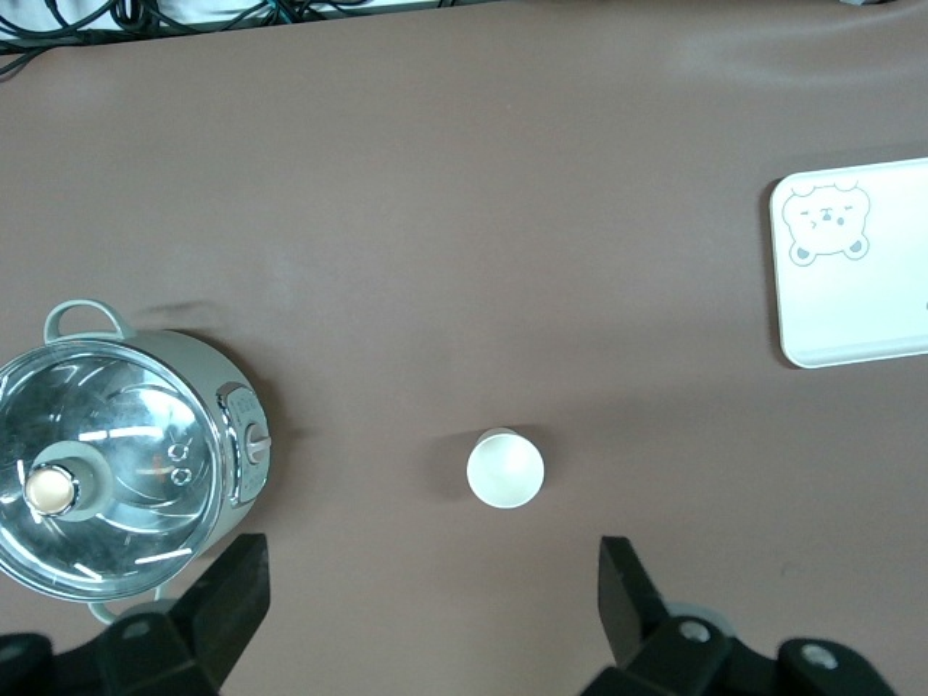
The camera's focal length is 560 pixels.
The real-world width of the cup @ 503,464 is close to 77 mm.
